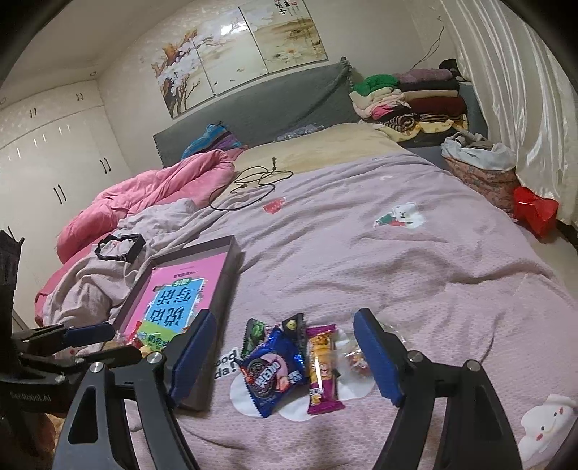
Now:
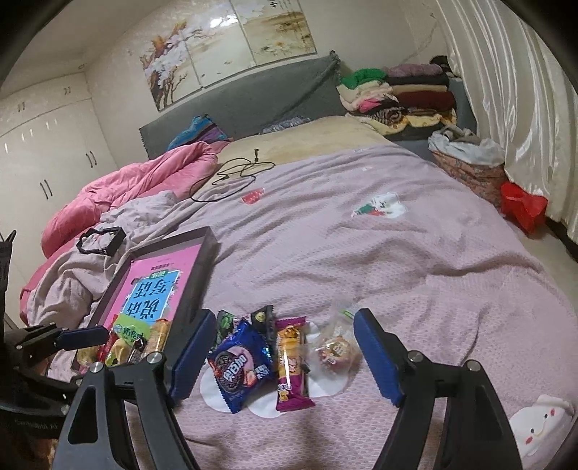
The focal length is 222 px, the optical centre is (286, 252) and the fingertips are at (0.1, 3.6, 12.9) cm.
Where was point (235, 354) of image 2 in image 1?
[269, 361]
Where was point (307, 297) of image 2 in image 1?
[335, 305]
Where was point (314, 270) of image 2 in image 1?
[341, 280]
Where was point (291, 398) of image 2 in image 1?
[323, 401]
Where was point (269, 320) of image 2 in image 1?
[300, 327]
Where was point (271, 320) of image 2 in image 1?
[302, 327]
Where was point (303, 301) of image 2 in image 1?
[332, 309]
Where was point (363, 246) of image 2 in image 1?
[387, 256]
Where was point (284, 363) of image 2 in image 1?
[315, 368]
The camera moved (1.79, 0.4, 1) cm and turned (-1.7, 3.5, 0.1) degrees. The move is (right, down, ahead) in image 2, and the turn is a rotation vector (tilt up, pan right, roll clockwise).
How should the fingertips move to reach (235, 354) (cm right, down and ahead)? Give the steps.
Match in image 1: (269, 361)
Lens distortion: too large to triangulate
Depth by eye ≈ 18.0 cm
Right of the camera ≈ -4.5 cm
Down from the camera ≈ 9.1 cm
Offset = (right, down, depth) - fingertips = (-4.5, 9.1, 18.0) - (0.1, 3.6, 12.9) = (-4.6, 5.5, 5.1) cm
Is that point where the fingertips would close? no
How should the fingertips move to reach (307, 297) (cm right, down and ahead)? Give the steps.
Match in image 1: (335, 305)
Lens distortion: too large to triangulate
Depth by eye ≈ 22.6 cm
Right of the camera = (x - centre x) × depth / focal length = (307 - 286) × 22.6 / 222 = 2.1 cm
Down from the camera = (y - centre y) × depth / focal length = (297 - 252) × 22.6 / 222 = 4.6 cm
Offset = (right, down, depth) - fingertips = (2.1, 4.6, 22.6) - (0.1, 3.6, 12.9) = (2.0, 1.0, 9.7) cm
Is that point where the fingertips would close? no
